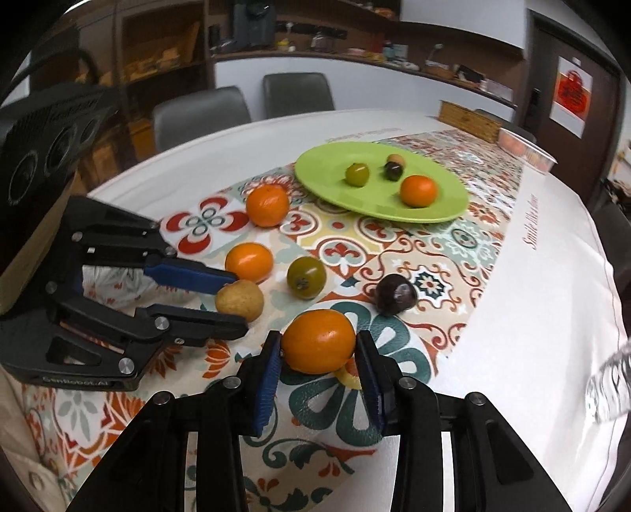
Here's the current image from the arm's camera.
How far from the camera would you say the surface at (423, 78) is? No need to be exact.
~134 centimeters
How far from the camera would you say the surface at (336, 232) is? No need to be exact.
~22 centimeters
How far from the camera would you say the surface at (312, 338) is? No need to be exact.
~11 centimeters
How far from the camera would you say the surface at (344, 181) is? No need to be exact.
~28 centimeters
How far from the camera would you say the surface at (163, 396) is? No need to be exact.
~6 centimeters
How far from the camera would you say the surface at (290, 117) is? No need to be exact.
~57 centimeters
